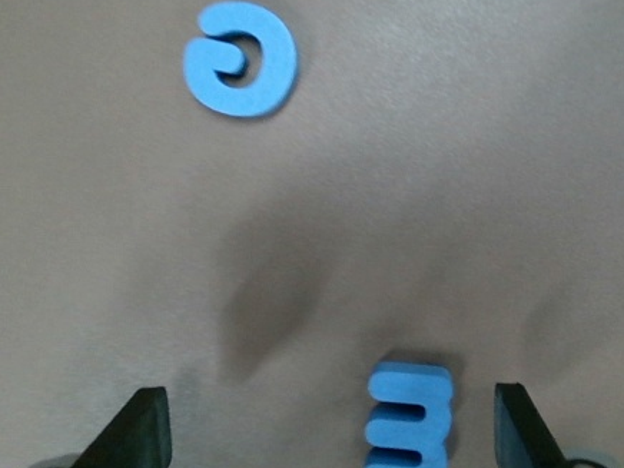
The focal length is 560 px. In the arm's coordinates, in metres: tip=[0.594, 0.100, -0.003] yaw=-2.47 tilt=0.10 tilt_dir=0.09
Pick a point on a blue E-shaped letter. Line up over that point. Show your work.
Blue E-shaped letter: pixel (411, 425)
Going straight down, the gripper lands at: (333, 391)
Error right in the image ≈ 0.024 m
Error up in the image ≈ -0.007 m
Image right, in the arm's axes = (cos(yaw), sin(yaw)) = (cos(-2.47), sin(-2.47)) = (-0.783, -0.622)
Image up, in the arm's axes = (-sin(yaw), cos(yaw)) = (0.622, -0.783)
Move = error right × image right + error up × image up = 0.024 × (-0.783, -0.622) + (-0.007) × (0.622, -0.783) = (-0.023, -0.009) m
Target = tip + move = (0.594, 0.100) + (-0.023, -0.009) = (0.571, 0.091) m
Distance to move = √((-0.023)² + (-0.009)²) = 0.025 m
Already lined up (within 0.02 m)? 0.025 ≥ 0.02, so no
